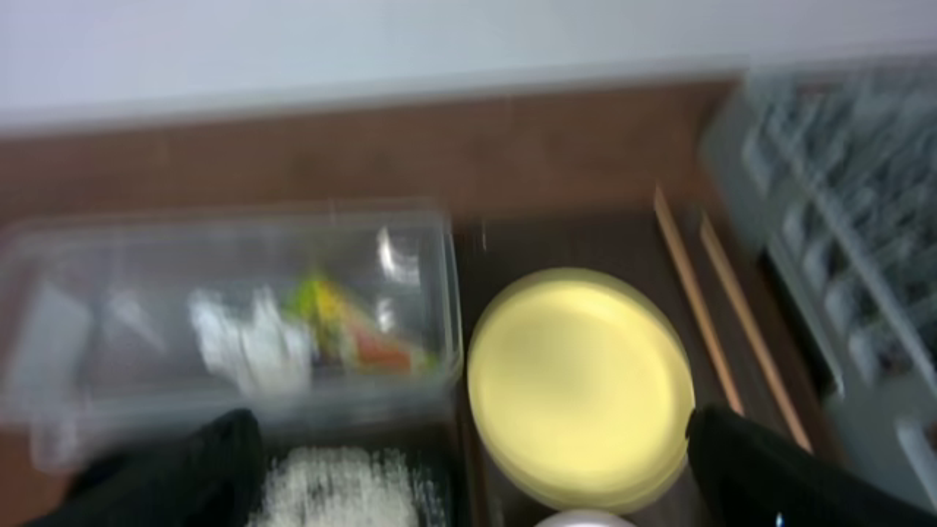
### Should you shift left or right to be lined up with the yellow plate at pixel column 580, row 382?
right

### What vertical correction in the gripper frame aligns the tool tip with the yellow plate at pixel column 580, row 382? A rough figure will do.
Move the gripper 0.20 m down.

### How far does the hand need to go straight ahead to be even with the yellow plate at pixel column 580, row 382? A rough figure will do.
Roughly 0.25 m ahead of the tips.

